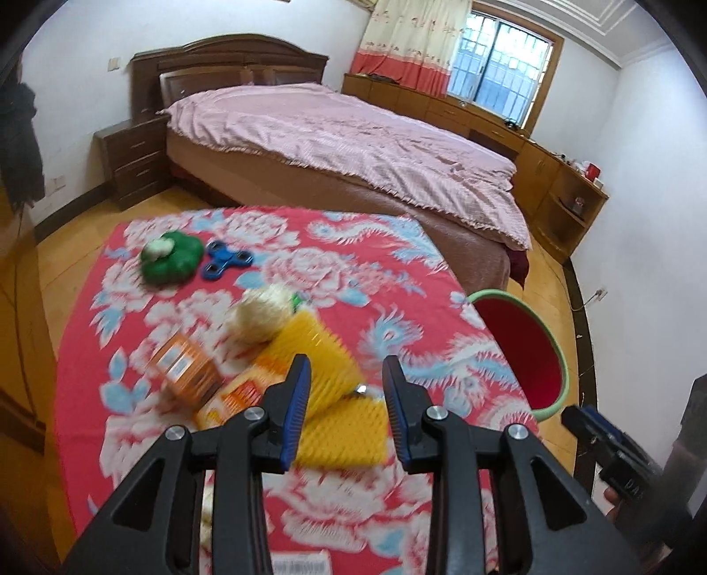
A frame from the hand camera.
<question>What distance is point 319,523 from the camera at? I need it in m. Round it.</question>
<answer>0.16 m</answer>
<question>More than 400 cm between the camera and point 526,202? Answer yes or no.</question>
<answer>No</answer>
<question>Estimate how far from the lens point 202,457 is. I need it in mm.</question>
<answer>62 mm</answer>
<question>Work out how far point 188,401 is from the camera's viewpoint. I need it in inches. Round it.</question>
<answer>7 in</answer>
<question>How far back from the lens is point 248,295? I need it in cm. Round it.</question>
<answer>23 cm</answer>
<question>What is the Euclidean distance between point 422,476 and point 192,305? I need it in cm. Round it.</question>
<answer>30 cm</answer>
